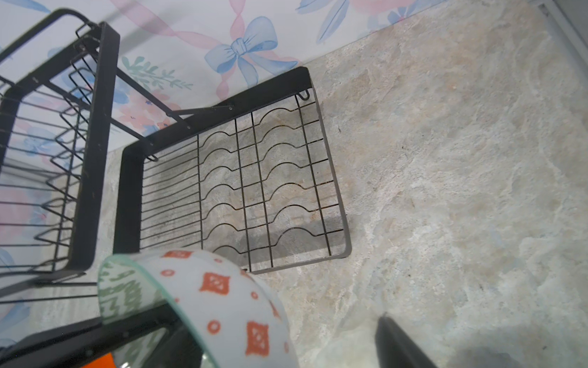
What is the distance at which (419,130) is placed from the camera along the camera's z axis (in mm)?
373

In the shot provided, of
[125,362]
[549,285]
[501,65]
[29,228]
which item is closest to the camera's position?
[125,362]

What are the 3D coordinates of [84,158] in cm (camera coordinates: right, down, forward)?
(-19.0, -2.2, 21.4)

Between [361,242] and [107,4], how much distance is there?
0.50 metres

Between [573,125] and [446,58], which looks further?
[446,58]

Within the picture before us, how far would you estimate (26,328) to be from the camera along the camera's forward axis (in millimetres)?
562

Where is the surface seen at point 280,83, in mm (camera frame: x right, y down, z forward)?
(-26, -160, 420)

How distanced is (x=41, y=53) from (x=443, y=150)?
665mm

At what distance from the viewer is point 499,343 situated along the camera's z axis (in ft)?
0.88

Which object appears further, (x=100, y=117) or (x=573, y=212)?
(x=573, y=212)

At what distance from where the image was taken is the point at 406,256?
32.6cm

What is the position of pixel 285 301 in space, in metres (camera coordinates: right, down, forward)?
(-0.014, 0.169, 0.361)

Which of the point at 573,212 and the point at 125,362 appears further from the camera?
the point at 573,212

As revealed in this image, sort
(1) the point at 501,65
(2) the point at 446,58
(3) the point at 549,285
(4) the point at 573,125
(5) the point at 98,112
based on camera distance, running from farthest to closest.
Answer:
(2) the point at 446,58, (1) the point at 501,65, (4) the point at 573,125, (3) the point at 549,285, (5) the point at 98,112

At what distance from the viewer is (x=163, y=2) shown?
0.37m

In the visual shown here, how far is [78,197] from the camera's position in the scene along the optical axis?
20.1 centimetres

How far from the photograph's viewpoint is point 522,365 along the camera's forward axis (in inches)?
10.19

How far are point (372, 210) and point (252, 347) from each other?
1.029 ft

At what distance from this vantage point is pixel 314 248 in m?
0.37

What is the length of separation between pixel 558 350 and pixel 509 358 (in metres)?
0.05

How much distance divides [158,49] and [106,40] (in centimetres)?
17.5

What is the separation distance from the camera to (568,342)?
254mm
